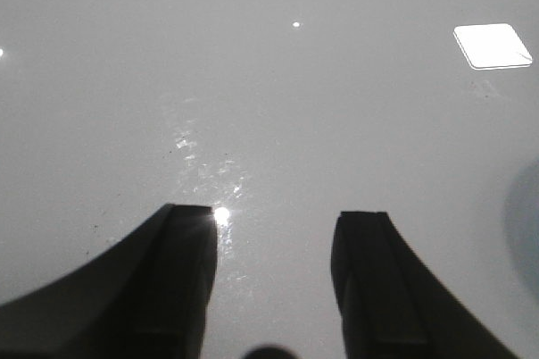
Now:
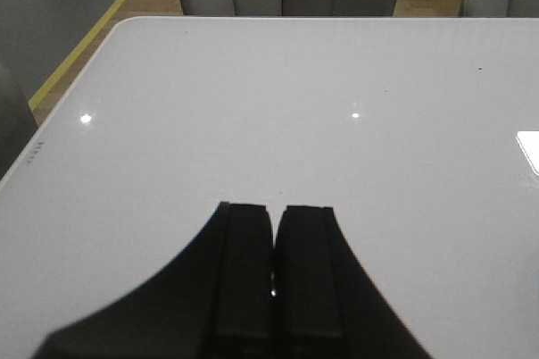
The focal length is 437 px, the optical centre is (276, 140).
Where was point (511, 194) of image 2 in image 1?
[464, 107]
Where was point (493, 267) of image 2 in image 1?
[448, 202]
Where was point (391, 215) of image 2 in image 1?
[324, 150]
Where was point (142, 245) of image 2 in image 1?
out of view
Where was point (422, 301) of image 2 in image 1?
hidden
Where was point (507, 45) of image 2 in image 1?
out of view
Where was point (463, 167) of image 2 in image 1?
[407, 79]
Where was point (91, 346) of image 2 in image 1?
on the gripper
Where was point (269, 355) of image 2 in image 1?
on the gripper
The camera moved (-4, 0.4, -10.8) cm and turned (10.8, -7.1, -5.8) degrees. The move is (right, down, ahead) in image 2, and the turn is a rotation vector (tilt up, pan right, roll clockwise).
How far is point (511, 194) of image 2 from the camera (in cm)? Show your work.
In image 1: (464, 107)
Lens distortion: small
Corrected for the turn = (464, 107) rotated by (-10.8, 7.1, 5.8) degrees = (532, 214)
Shift in x = 532 − 511 = 21 px
Pixels from centre = 532 − 276 = 256 px
Depth = (focal length × move right − pixels from centre × move ahead) / shift = (437 × (-4) − 256 × (-10.8)) / 21 = (-1748 − (-2764.8)) / 21 = 1016.8 / 21 = 48.4 cm
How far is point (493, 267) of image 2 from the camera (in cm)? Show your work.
In image 1: (448, 202)
Lens distortion: small
Corrected for the turn = (448, 202) rotated by (-10.8, 7.1, 5.8) degrees = (513, 318)
Shift in y = 318 − 267 = 51 px
Pixels from centre = 318 − 140 = 178 px
Depth = (focal length × move down − pixels from centre × move ahead) / shift = (437 × 0.4 − 178 × (-10.8)) / 51 = (174.8 − (-1922.4)) / 51 = 2097.2 / 51 = 41.1 cm
